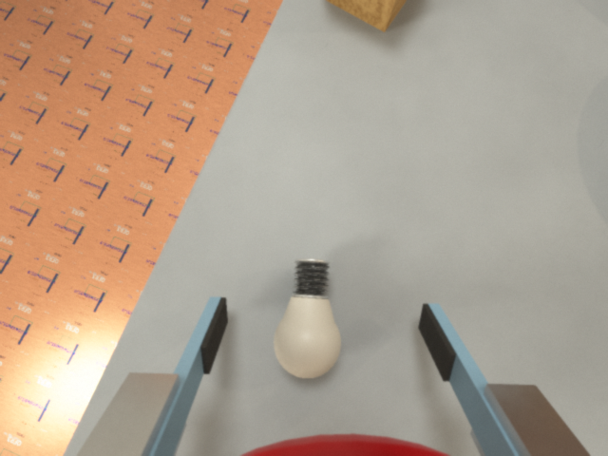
From point 374,352 to the bulb at pixel 308,324 it is 45 mm.
Measured from the camera, the bulb at pixel 308,324 is 132 mm away.
Of the two, point 374,352 and point 90,349, the farther is point 90,349.
